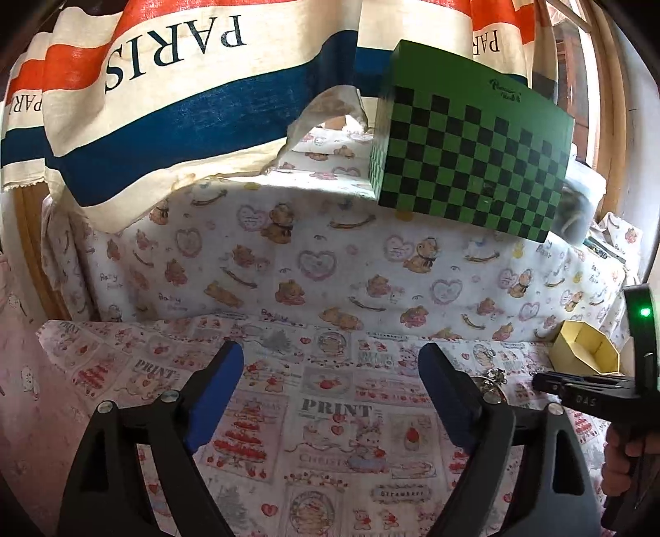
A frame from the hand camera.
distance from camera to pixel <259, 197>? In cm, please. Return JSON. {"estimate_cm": 20.9}
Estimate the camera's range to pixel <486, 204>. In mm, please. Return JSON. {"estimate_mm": 170}
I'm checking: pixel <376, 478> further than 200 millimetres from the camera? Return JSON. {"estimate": false}
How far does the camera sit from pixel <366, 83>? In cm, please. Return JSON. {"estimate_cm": 20.9}
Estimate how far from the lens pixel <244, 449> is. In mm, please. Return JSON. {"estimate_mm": 141}
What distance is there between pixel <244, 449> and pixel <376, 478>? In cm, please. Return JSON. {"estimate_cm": 9.3}
